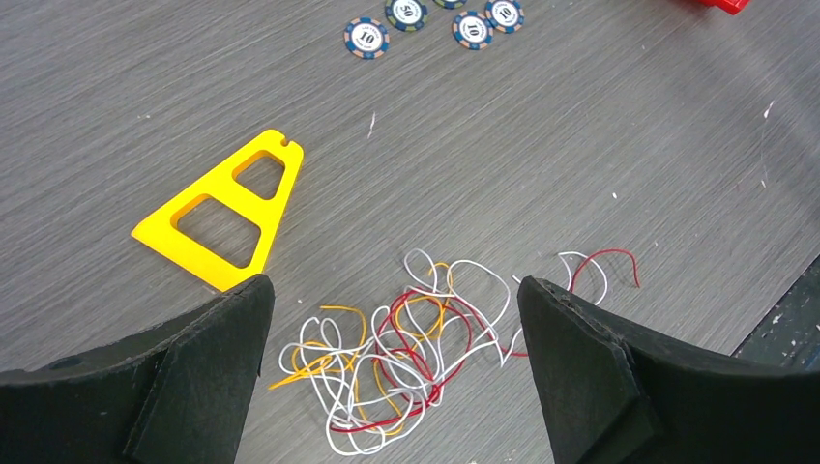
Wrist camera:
Q1. How far off is the yellow triangle seen at <218, 186> from whoever took this picture? Give it in centimeters.
A1. 31.1 centimetres

Q2. What left-right shift would put the TCP in line with the yellow triangle seen at <218, 186>? Give it in centimeters.
A2. 14.0 centimetres to the left

